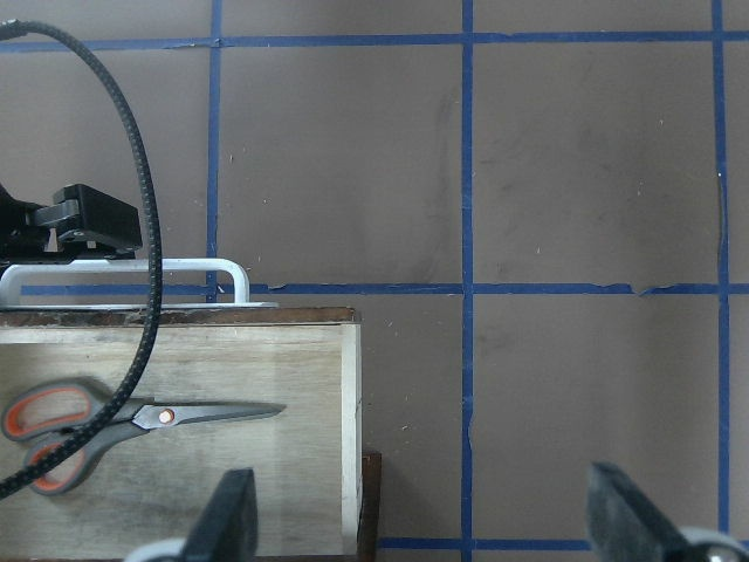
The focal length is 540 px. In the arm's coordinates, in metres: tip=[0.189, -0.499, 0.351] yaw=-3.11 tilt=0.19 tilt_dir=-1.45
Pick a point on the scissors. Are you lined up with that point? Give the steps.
Scissors: pixel (48, 412)
Spot straight below the gripper: (401, 376)
Error right in the image ~ -0.253 m
Error up in the image ~ -0.009 m
Image right, in the arm's axes = (cos(yaw), sin(yaw)) = (cos(-3.11), sin(-3.11)) = (-1.000, -0.032)
Image up, in the arm's axes = (-sin(yaw), cos(yaw)) = (0.032, -1.000)
Move = error right * image right + error up * image up = -0.253 * (-1.000, -0.032) + (-0.009) * (0.032, -1.000) = (0.253, 0.017) m
Goal = tip + move = (0.189, -0.499) + (0.253, 0.017) = (0.442, -0.482) m
Distance to move = sqrt(0.253**2 + 0.017**2) = 0.254 m
Lined up (within 0.02 m)? 0.254 >= 0.02, so no
